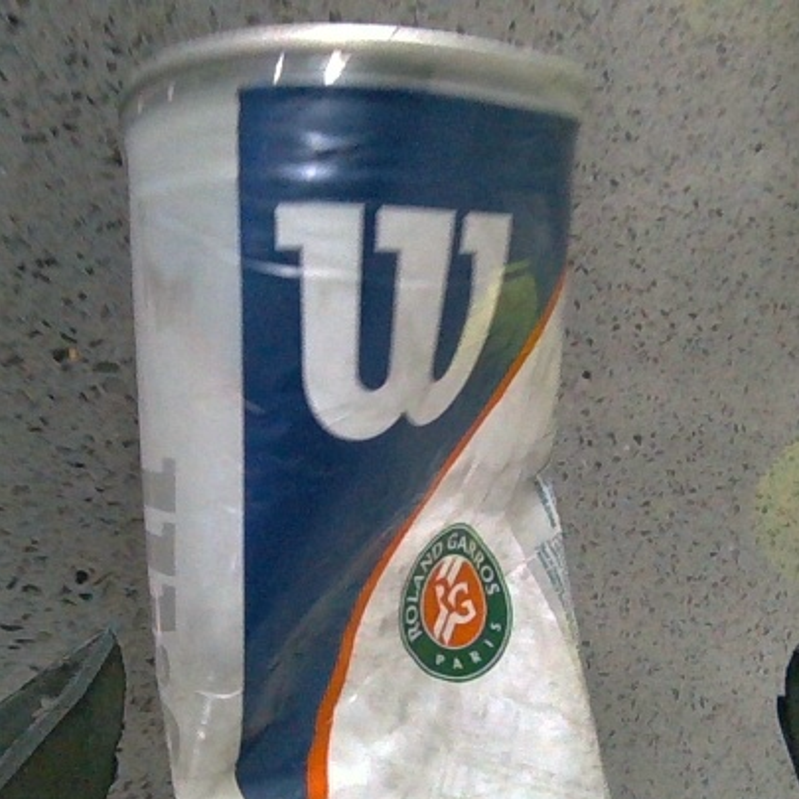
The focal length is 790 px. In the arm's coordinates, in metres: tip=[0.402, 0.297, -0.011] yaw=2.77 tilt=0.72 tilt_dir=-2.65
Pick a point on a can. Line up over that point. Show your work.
Can: at (423, 610)
Spot straight below the gripper: (354, 628)
Gap right in the image ≈ 0.016 m
Gap up in the image ≈ 0.001 m
Image right, in the arm's axes = (cos(yaw), sin(yaw)) = (cos(2.77), sin(2.77)) = (-0.932, 0.363)
Image up, in the arm's axes = (-sin(yaw), cos(yaw)) = (-0.363, -0.932)
Move = gap right × image right + gap up × image up = 0.016 × (-0.932, 0.363) + 0.001 × (-0.363, -0.932) = (-0.015, 0.005) m
Target = tip + move = (0.402, 0.297) + (-0.015, 0.005) = (0.387, 0.302) m
Distance to move = √((-0.015)² + 0.005²) = 0.016 m
Lined up to begin with (within 0.02 m)? 0.016 < 0.02, so yes
